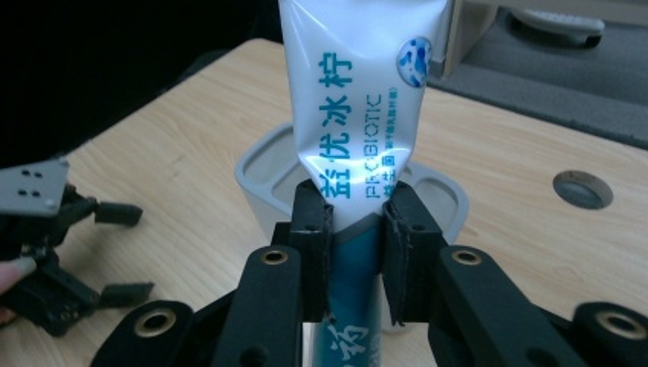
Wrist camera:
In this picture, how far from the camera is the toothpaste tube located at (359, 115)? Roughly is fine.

Approximately 8 cm.

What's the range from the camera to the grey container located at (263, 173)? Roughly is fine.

I'd estimate 24 cm.

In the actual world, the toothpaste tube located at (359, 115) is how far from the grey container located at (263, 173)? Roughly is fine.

Somewhere around 17 cm.

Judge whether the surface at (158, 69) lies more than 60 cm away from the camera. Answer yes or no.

Yes

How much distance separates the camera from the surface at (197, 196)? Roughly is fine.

Maybe 37 cm.

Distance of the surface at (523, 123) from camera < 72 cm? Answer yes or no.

Yes

